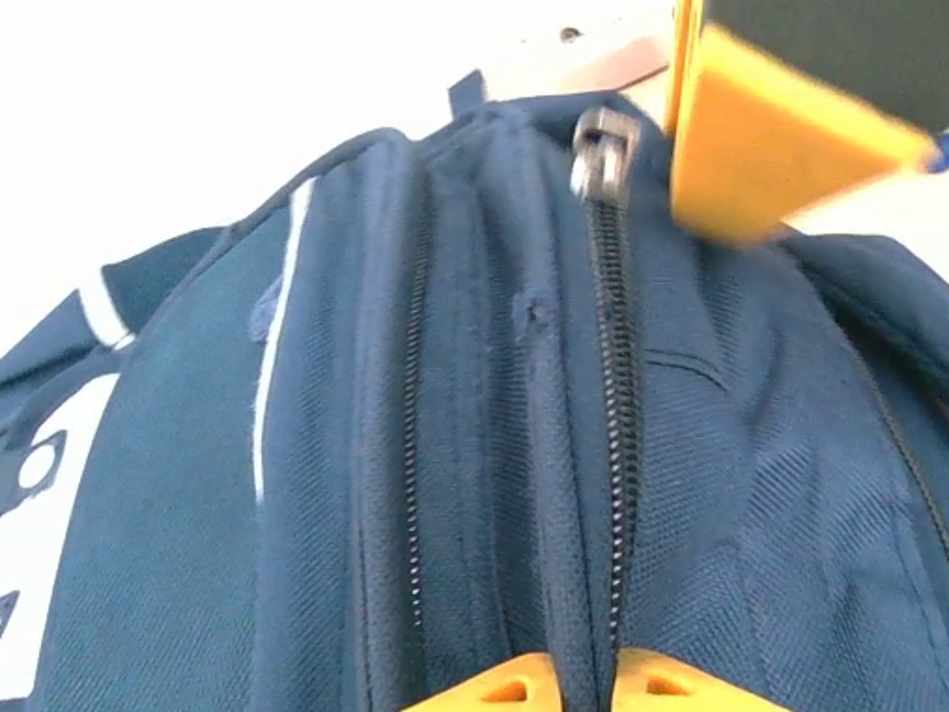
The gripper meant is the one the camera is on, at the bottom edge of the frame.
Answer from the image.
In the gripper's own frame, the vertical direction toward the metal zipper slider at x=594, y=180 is up.
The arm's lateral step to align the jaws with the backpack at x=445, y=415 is 24 mm to the left.
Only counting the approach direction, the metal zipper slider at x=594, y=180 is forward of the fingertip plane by 42 mm.
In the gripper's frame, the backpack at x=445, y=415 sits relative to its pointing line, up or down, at 22 mm up.
